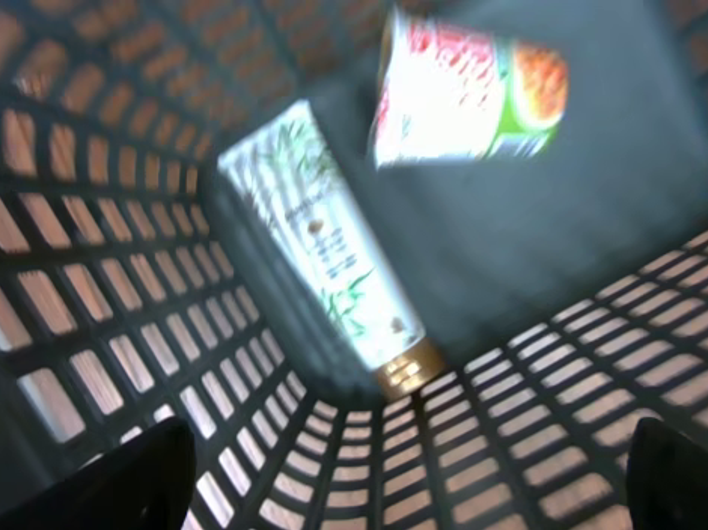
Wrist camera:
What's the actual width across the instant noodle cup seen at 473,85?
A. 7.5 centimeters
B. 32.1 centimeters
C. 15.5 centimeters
A.
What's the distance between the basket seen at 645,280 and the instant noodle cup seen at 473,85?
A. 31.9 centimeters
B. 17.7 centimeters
B.
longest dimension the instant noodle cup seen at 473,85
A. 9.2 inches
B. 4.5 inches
B.
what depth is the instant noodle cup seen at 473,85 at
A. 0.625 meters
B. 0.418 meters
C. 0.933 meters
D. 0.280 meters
D.
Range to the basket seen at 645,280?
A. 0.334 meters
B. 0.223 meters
A.
